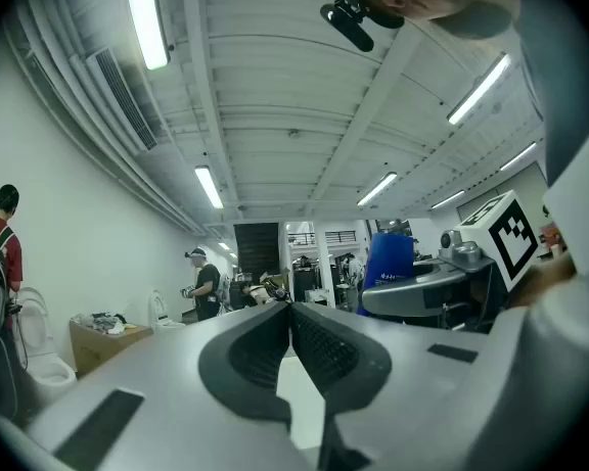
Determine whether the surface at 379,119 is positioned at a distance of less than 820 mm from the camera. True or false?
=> False
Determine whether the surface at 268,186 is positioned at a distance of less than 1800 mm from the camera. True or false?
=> False
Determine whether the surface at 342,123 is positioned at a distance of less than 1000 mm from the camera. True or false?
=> False
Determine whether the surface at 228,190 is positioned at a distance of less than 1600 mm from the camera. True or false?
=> False
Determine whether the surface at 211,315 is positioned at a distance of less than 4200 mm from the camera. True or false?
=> True
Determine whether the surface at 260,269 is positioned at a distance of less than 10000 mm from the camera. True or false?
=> True
